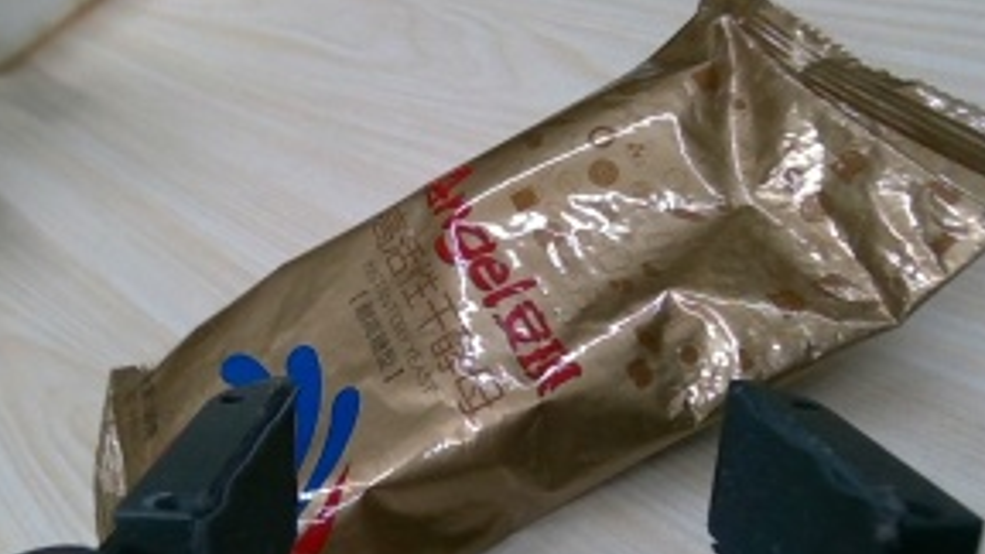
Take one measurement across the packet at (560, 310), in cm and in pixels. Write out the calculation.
Real size: about 7.4 cm
Opposite edges: (465, 165), (654, 453)
Size in the image = sqrt((654 - 465)^2 + (453 - 165)^2) = 344 px
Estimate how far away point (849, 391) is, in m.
0.153
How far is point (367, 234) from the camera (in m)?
0.167
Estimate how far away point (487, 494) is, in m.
0.145
